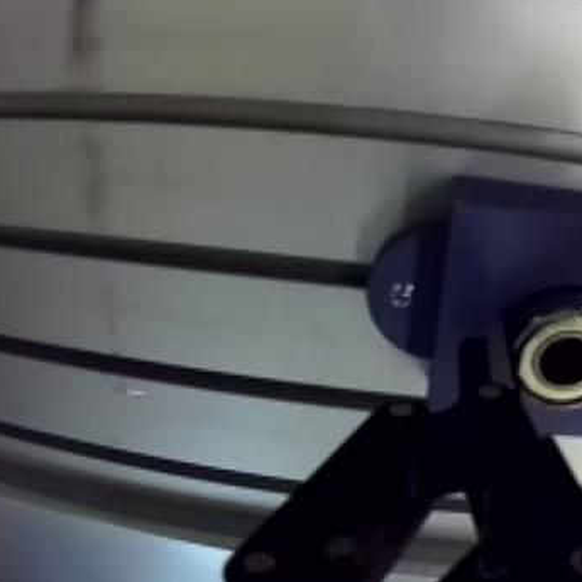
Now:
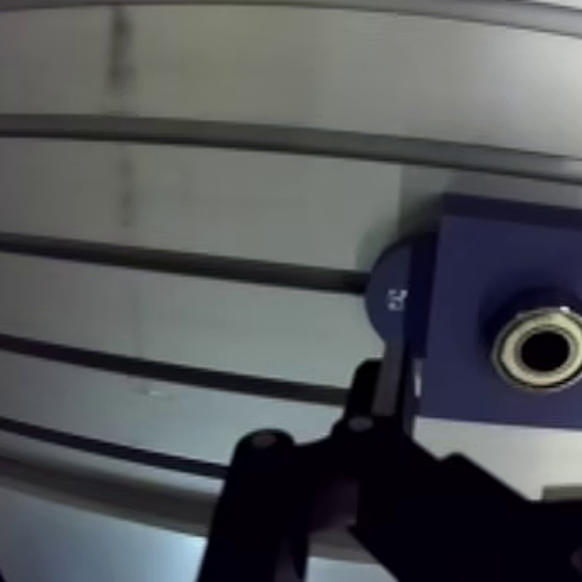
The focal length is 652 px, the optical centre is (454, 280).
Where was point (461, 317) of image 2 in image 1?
[469, 316]
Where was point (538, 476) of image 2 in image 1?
hidden
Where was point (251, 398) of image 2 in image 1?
[237, 398]
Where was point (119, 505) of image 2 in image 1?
[102, 507]
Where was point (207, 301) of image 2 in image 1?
[187, 295]
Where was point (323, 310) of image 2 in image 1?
[315, 304]
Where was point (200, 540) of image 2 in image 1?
[184, 544]
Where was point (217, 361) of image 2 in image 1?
[200, 358]
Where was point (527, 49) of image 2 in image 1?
[545, 13]
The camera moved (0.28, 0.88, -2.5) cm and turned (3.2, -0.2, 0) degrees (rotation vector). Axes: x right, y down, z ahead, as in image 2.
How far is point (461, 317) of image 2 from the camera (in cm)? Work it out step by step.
In image 1: (469, 316)
Lens distortion: small
Corrected for the turn = (469, 316) rotated by (-3.2, 0.2, 0) degrees = (471, 353)
Shift in y = 353 - 317 = 36 px
Pixels from centre = 353 - 280 = 73 px
Depth = (focal length · move down - pixels from centre · move ahead) / shift = (652 · 0.88 - 73 · (-2.5)) / 36 = (573.76 - (-182.5)) / 36 = 756.26 / 36 = 21.0 cm
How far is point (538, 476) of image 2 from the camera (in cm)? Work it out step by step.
In image 1: hidden, so can't triangulate
Depth by eye ≈ 26.9 cm
